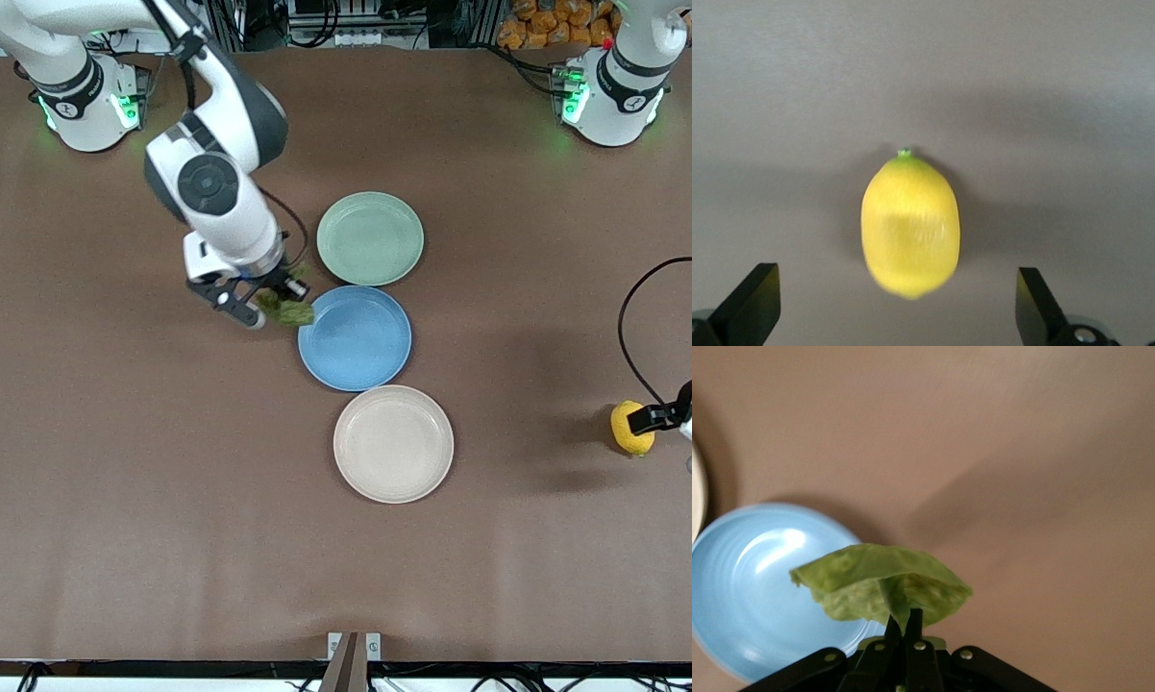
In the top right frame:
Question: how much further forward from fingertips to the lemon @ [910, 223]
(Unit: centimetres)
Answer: 7 cm along the approach axis.

